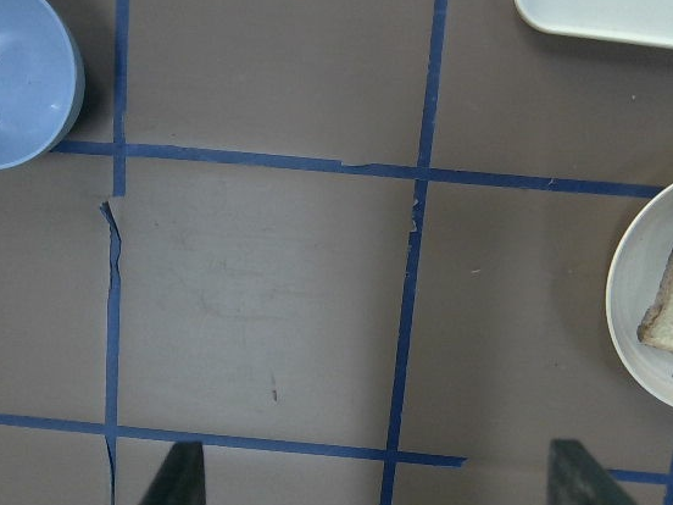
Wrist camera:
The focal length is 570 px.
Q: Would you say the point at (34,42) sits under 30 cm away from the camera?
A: no
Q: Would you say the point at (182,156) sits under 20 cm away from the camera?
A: no
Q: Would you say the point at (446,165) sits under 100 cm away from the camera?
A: yes
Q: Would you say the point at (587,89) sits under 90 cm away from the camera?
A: yes
